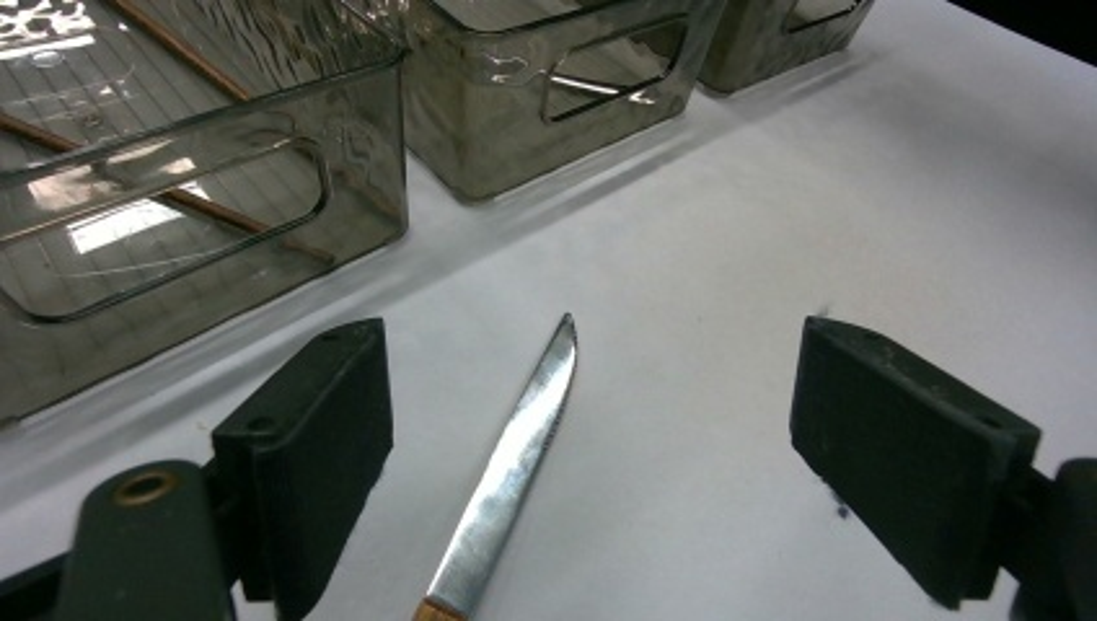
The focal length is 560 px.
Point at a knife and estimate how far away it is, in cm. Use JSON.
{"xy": [510, 472], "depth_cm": 17.2}
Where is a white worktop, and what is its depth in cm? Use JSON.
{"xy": [774, 234], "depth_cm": 25.9}
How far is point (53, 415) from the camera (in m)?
0.16
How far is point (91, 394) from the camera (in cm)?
17.0
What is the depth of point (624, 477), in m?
0.18
